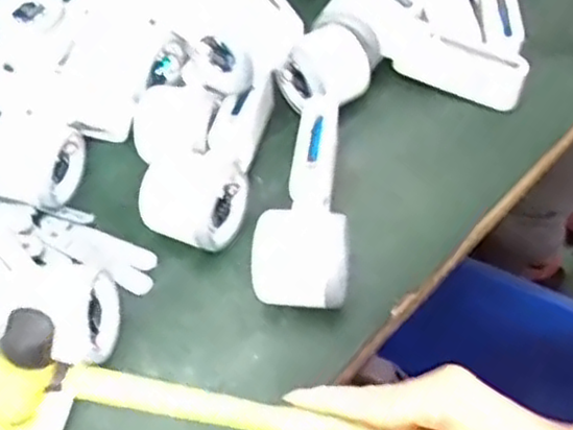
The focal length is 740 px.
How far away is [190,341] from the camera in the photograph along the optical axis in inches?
17.91

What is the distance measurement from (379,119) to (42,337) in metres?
0.353

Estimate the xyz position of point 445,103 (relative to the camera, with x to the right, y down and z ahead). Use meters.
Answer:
(0.129, -0.091, 0.599)

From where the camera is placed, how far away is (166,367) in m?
0.444

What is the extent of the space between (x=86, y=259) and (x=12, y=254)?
2.01 inches

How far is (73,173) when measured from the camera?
537mm

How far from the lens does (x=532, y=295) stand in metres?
0.869

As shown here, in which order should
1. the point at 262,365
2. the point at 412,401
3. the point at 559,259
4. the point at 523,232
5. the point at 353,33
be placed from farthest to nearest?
1. the point at 559,259
2. the point at 523,232
3. the point at 353,33
4. the point at 262,365
5. the point at 412,401

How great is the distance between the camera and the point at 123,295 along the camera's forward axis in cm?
48.3

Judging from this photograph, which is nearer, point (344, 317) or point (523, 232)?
point (344, 317)

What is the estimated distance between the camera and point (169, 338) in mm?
466

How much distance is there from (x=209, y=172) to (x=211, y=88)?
0.278 feet

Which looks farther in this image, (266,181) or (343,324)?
(266,181)

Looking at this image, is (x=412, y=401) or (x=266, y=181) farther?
(x=266, y=181)

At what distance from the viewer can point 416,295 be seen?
47.2 centimetres

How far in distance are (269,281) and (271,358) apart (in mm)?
48

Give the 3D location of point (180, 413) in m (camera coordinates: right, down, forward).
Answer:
(-0.048, 0.090, 0.335)

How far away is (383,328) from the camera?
464 millimetres

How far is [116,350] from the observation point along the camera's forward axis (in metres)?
0.456

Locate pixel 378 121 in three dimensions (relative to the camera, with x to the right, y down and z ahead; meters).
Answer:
(0.073, -0.074, 0.581)

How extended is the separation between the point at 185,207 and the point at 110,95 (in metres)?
0.137

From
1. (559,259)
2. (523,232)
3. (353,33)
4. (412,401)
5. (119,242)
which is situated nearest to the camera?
(412,401)

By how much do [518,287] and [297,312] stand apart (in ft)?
1.627
